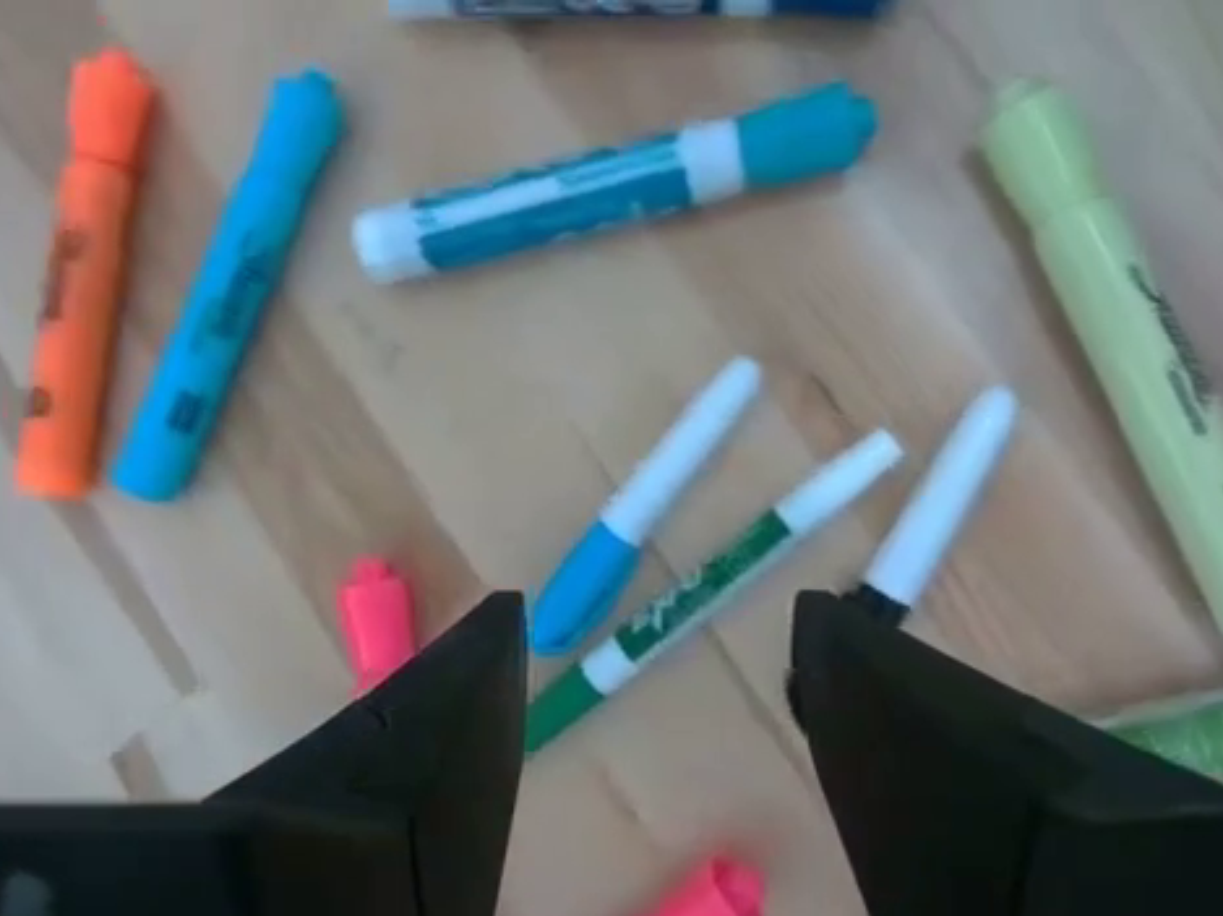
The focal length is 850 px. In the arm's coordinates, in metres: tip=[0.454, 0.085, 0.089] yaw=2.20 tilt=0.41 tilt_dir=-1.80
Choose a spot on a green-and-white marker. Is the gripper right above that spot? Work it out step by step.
Green-and-white marker: at (721, 588)
Where the gripper would land: (732, 534)
Error right in the picture ~ -0.002 m
Error up in the picture ~ -0.013 m
Picture right, in the arm's axes = (cos(yaw), sin(yaw)) = (cos(2.20), sin(2.20)) = (-0.589, 0.808)
Picture up, in the arm's axes = (-sin(yaw), cos(yaw)) = (-0.808, -0.589)
Move = error right * picture right + error up * picture up = -0.002 * (-0.589, 0.808) + (-0.013) * (-0.808, -0.589) = (0.012, 0.006) m
Goal = tip + move = (0.454, 0.085) + (0.012, 0.006) = (0.466, 0.091) m
Distance to move = sqrt(0.012**2 + 0.006**2) = 0.013 m
Lined up (within 0.02 m)? 0.013 < 0.02, so yes
